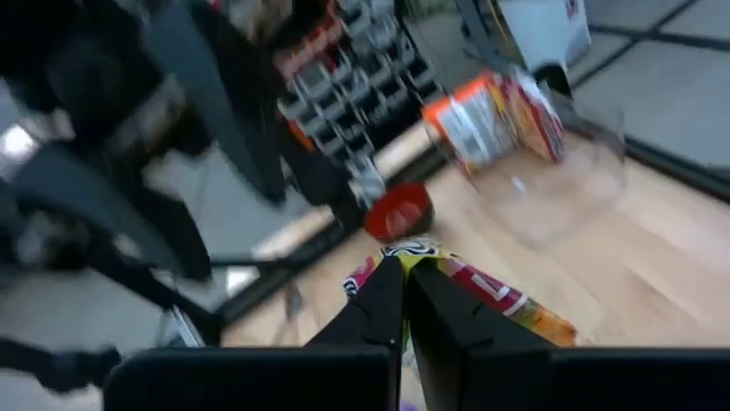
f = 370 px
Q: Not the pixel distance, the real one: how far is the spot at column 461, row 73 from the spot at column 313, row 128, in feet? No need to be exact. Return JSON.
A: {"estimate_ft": 4}
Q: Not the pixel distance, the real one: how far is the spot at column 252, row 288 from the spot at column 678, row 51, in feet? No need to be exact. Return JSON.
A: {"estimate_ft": 7}
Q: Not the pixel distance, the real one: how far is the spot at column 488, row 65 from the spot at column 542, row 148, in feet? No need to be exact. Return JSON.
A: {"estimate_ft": 7}
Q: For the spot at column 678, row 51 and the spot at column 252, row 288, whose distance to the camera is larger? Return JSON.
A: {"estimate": "spot at column 678, row 51"}
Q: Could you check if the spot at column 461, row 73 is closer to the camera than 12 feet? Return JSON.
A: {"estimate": true}
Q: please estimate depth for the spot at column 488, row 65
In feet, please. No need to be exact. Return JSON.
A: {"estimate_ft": 8}
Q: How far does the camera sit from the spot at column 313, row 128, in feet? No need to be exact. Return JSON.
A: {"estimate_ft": 7}
